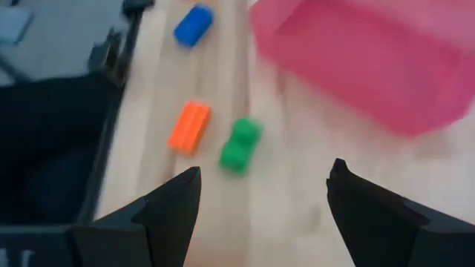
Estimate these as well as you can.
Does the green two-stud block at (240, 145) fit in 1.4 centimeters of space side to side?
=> No
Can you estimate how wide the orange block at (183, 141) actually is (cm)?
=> 3.5
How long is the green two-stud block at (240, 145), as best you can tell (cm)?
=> 6.2
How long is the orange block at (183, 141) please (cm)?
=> 7.0
